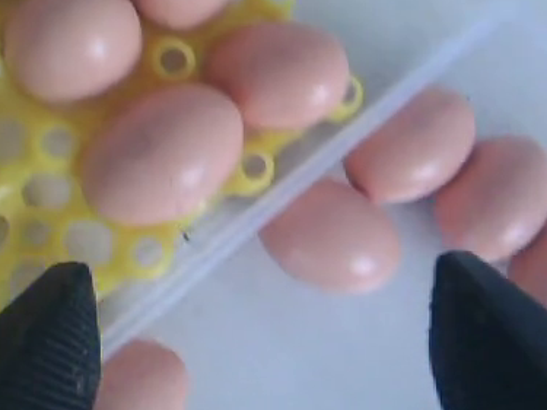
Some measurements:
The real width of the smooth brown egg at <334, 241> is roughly 4.5 cm.
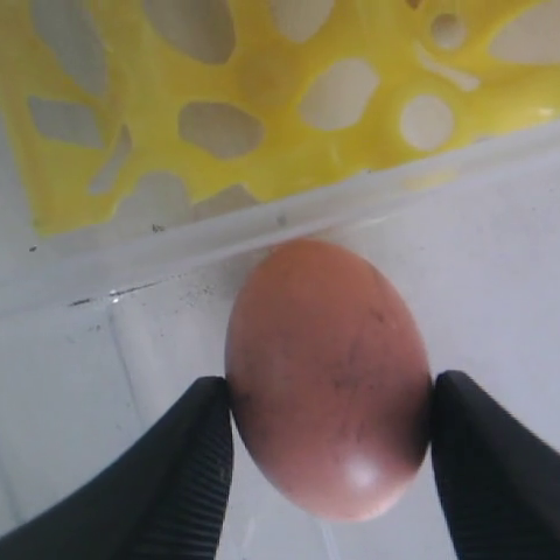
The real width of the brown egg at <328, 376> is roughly 4.0 cm.
